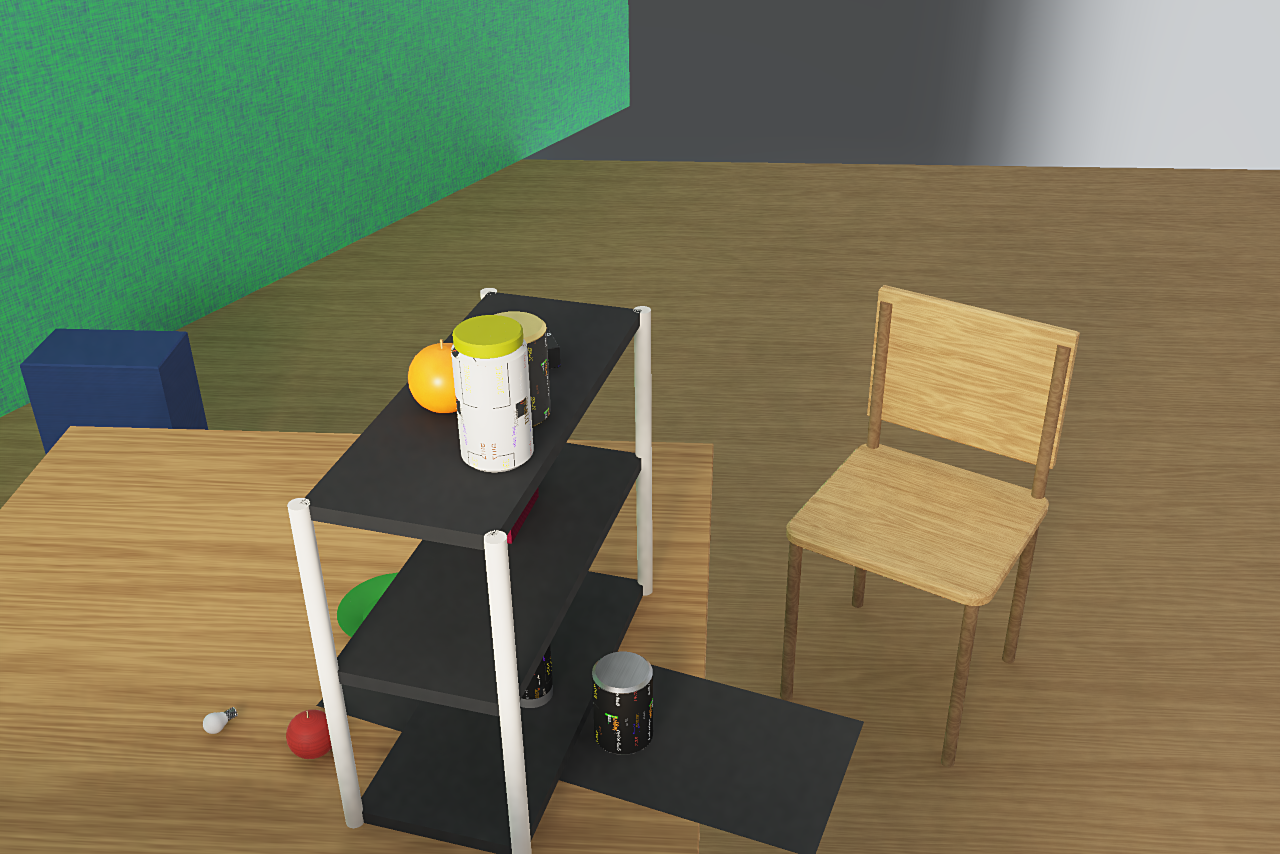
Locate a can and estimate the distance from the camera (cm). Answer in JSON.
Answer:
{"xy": [623, 702], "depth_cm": 156.8}

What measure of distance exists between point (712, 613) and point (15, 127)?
8.086 ft

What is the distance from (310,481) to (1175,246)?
3944 millimetres

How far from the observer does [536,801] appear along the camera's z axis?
1.533 meters

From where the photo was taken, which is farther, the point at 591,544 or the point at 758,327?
the point at 758,327

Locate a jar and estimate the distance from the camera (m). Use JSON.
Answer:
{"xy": [492, 393], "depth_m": 1.287}

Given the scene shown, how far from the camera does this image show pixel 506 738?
4.498 feet

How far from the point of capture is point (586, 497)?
5.528 ft

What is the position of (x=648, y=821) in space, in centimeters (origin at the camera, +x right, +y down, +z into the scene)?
(1.0, 46.1, 152.9)

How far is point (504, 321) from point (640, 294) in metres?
3.418

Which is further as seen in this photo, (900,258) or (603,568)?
(900,258)

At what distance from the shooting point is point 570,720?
164.6cm

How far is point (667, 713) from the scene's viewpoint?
1.680 meters

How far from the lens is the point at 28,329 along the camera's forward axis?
4011mm

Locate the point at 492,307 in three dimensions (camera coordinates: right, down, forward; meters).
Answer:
(-0.188, -0.153, 1.669)

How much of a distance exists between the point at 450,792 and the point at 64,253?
3099 mm

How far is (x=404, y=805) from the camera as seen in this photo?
1530 millimetres

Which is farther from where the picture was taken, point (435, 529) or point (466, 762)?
point (466, 762)

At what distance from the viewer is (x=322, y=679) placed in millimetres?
1406
